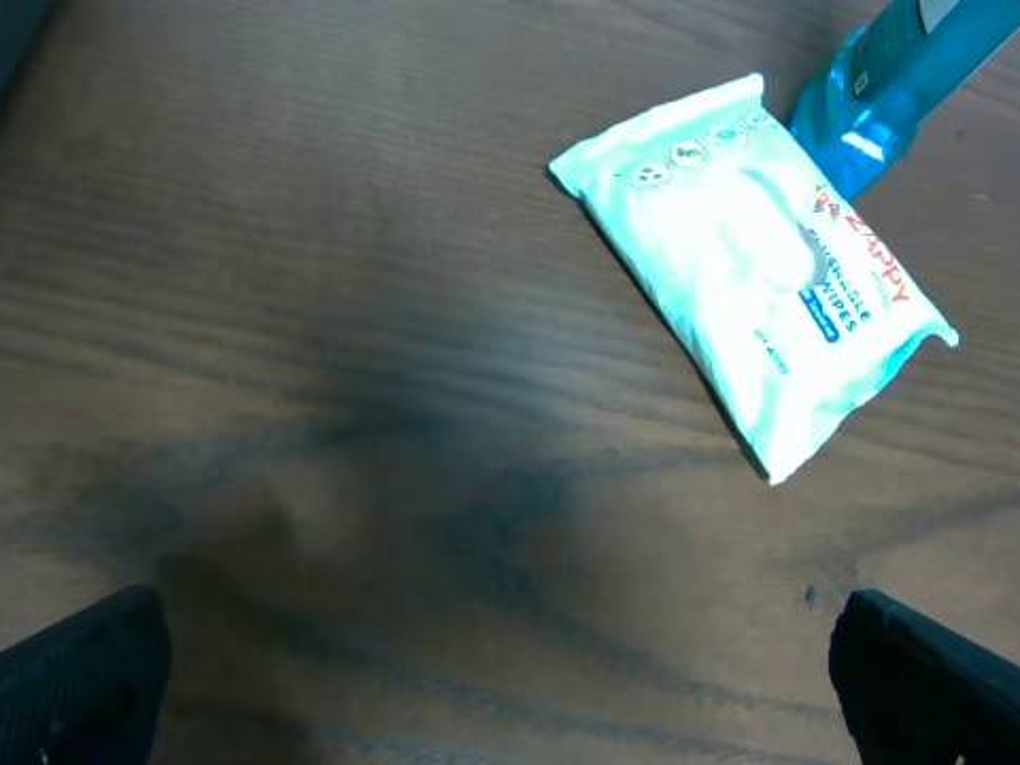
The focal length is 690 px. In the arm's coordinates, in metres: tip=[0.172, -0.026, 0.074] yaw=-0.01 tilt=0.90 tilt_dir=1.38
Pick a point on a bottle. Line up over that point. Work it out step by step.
Bottle: pixel (908, 60)
Going straight down, the gripper lands at: (410, 658)
Offset right in the image: about 0.140 m
Offset up in the image: about 0.178 m
Image right, in the arm's axes = (cos(yaw), sin(yaw)) = (cos(-0.01), sin(-0.01)) = (1.000, -0.010)
Image up, in the arm's axes = (-sin(yaw), cos(yaw)) = (0.010, 1.000)
Move = offset right * image right + offset up * image up = 0.140 * (1.000, -0.010) + 0.178 * (0.010, 1.000) = (0.142, 0.177) m
New position = tip + move = (0.172, -0.026) + (0.142, 0.177) = (0.314, 0.151) m
Distance to move = sqrt(0.142^2 + 0.177^2) = 0.227 m
Already lined up (within 0.02 m)? 0.227 >= 0.02, so no
